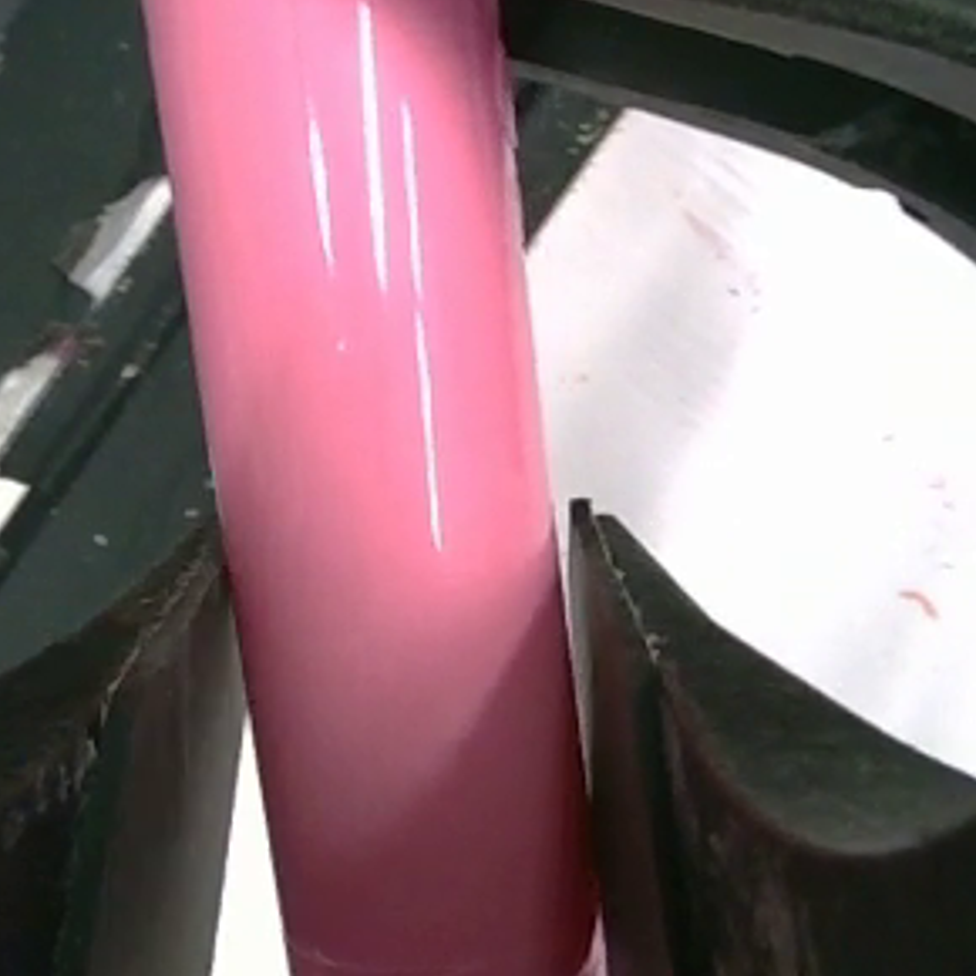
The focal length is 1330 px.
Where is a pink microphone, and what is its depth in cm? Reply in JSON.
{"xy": [334, 85], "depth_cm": 11.4}
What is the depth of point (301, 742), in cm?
12.0
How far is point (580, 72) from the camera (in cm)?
14.3
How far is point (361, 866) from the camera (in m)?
0.12
